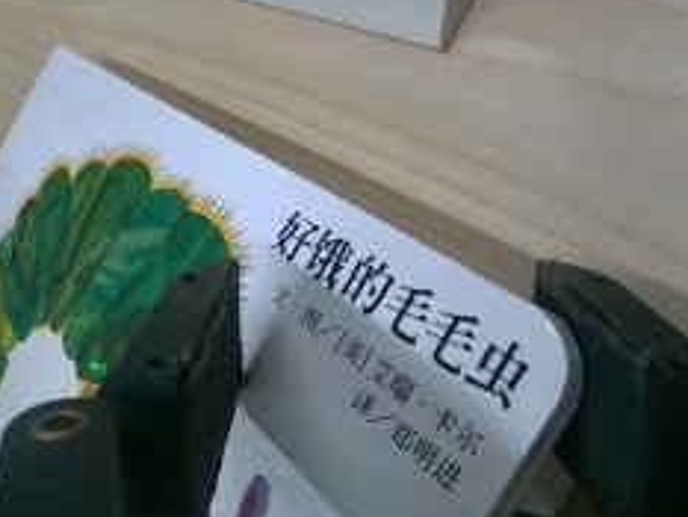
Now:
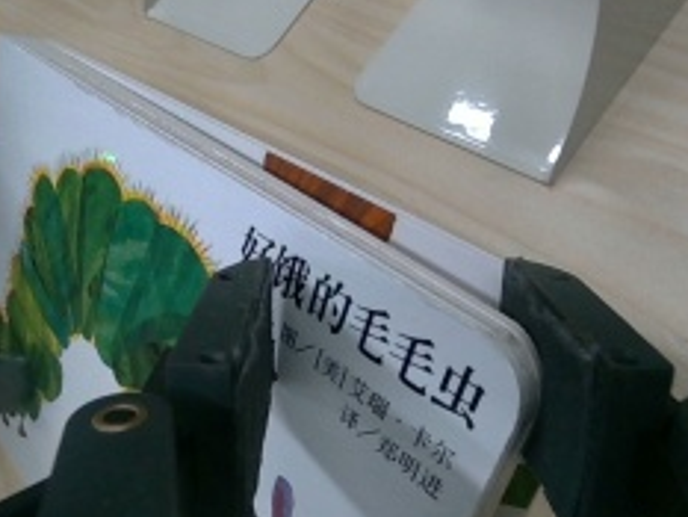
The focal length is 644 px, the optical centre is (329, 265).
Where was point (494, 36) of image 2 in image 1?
out of view
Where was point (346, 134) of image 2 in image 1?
[213, 36]
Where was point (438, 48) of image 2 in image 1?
out of view
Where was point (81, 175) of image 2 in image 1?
moved
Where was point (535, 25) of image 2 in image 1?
out of view
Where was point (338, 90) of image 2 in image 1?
out of view
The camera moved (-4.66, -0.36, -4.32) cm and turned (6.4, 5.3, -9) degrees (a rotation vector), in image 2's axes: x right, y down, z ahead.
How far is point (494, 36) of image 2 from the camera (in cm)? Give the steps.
In image 1: out of view, so can't triangulate
Estimated depth ~ 21.5 cm
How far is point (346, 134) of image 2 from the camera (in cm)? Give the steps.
In image 1: (213, 36)
Lens distortion: small
Without the rotation = (213, 36) rotated by (-6.4, -5.3, 9) degrees = (187, 91)
Disparity in x = 187 - 346 = -159 px
Pixels from centre = 187 - 329 = -142 px
Depth = (focal length * move right - pixels from centre * move ahead) / disparity = (644 * (-4.66) - (-142) * (-4.32)) / (-159) = (-3001.04 - 613.44) / (-159) = -3614.48 / (-159) = 22.7 cm
